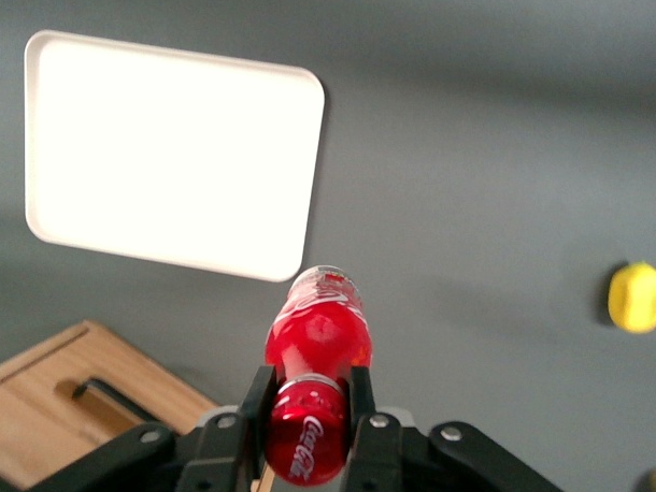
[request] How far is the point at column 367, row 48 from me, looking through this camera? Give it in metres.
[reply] 0.484 m
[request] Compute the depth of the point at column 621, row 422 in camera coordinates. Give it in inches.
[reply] 22.3 in
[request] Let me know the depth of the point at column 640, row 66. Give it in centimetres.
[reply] 47.0 cm
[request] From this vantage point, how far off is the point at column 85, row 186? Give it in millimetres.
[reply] 539 mm
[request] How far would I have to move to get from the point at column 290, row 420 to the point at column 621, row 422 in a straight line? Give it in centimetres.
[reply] 64.0 cm
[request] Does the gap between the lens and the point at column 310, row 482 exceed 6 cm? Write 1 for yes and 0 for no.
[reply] 1
